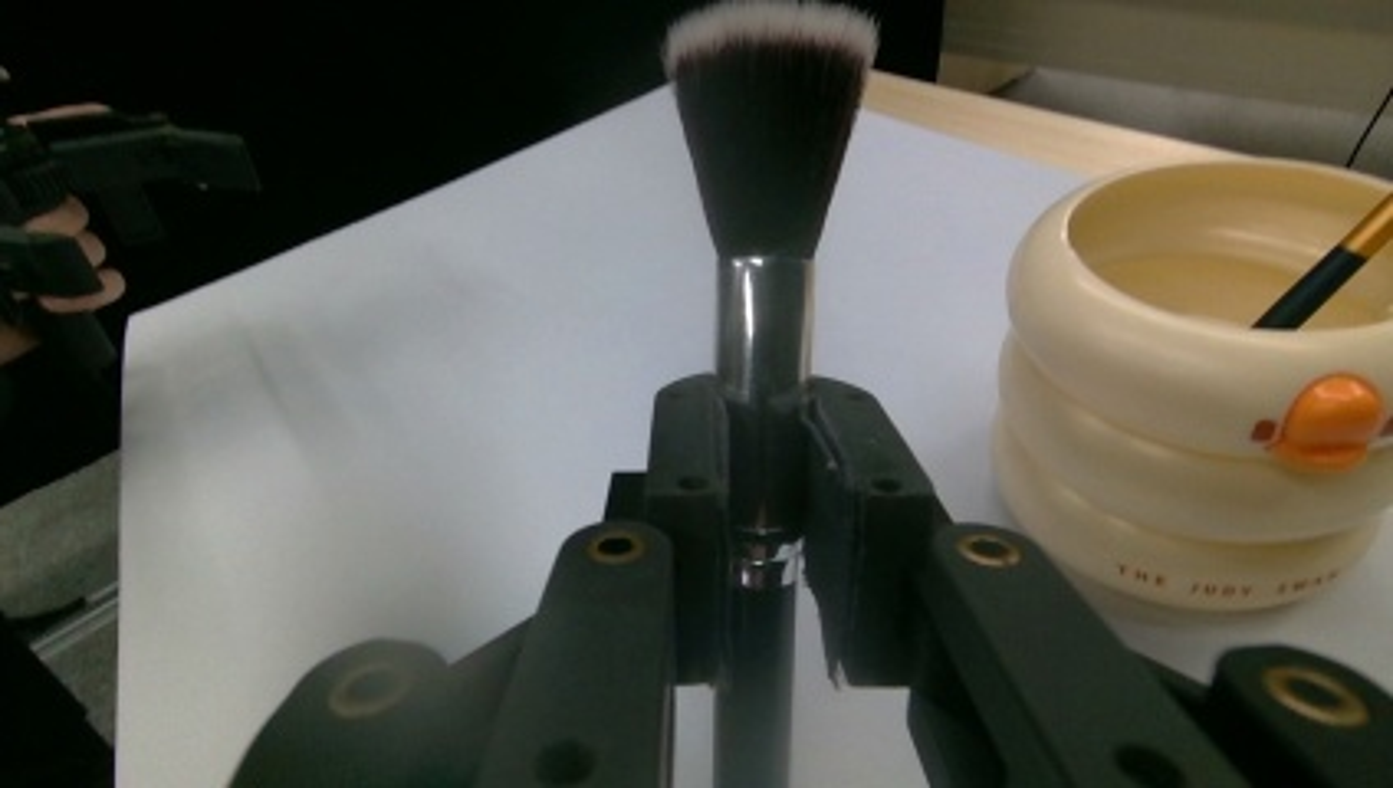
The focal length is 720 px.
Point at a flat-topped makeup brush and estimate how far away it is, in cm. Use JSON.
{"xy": [767, 60], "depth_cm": 7.7}
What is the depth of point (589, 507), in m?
0.283
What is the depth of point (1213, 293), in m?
0.221
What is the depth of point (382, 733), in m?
0.052
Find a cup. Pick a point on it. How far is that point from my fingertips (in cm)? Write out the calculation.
Where the fingertips would meet: at (752, 434), depth ≈ 11.2 cm
Cup: at (1190, 431), depth ≈ 16.4 cm
Ahead = object depth − fingertip depth = 16.4 − 11.2 = 5.2 cm
Right of the fingertips ≈ 10.5 cm
Down from the fingertips ≈ 0.3 cm
Distance = √(ahead² + right² + down²) = √(5.2² + 10.5² + 0.3²) = 11.7 cm
